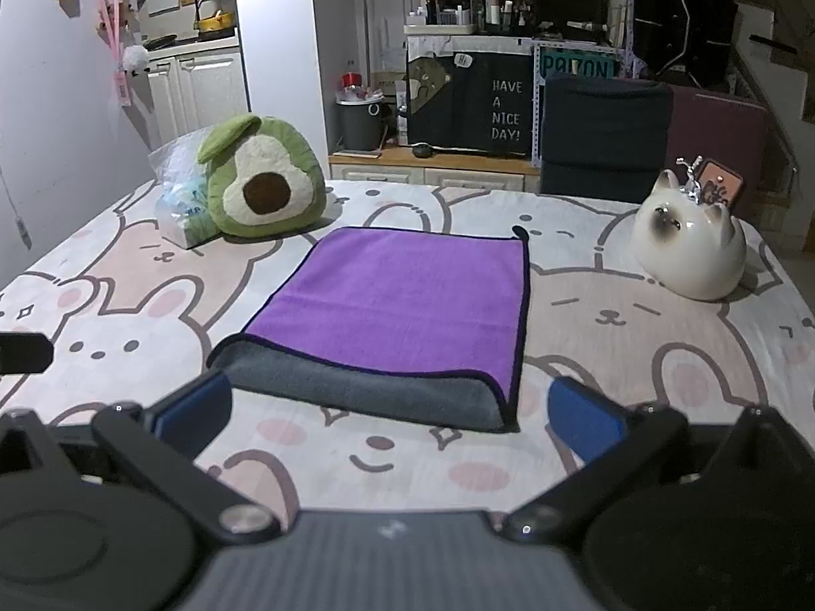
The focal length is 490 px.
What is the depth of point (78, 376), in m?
0.476
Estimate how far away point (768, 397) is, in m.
0.384
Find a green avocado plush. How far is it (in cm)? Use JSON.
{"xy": [265, 173], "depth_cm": 69.7}
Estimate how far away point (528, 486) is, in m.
0.354
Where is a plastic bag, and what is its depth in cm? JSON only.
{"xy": [184, 223], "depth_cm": 69.1}
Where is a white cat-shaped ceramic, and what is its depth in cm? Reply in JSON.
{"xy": [690, 247], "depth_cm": 51.3}
